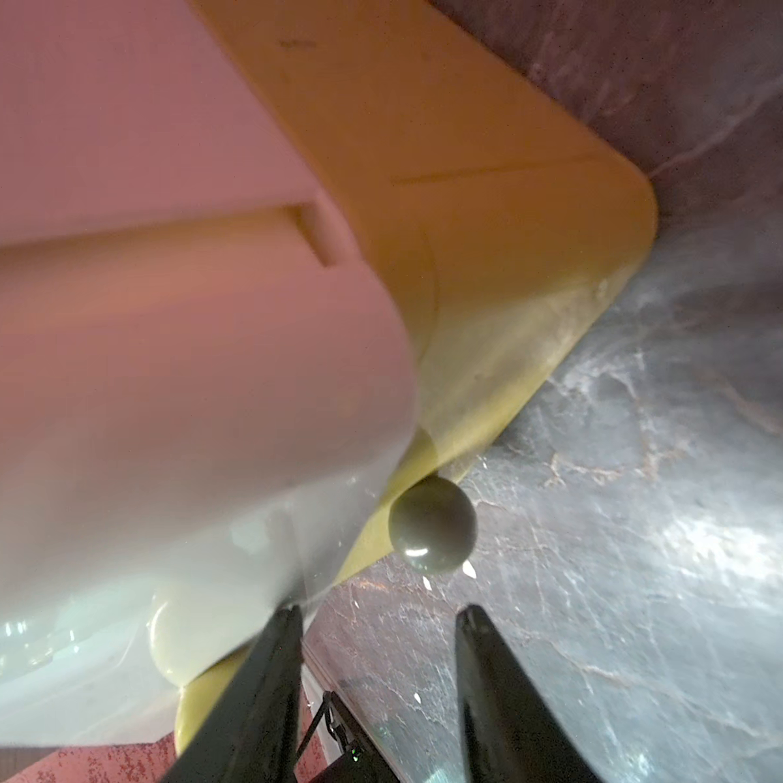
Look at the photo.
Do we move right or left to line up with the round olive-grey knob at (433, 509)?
Should be right.
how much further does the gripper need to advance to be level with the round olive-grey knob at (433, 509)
Roughly 0.041 m ahead of the tips.
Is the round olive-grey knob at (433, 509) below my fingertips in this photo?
No.
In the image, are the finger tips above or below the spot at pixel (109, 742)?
The finger tips appear above the spot at pixel (109, 742) in the image.
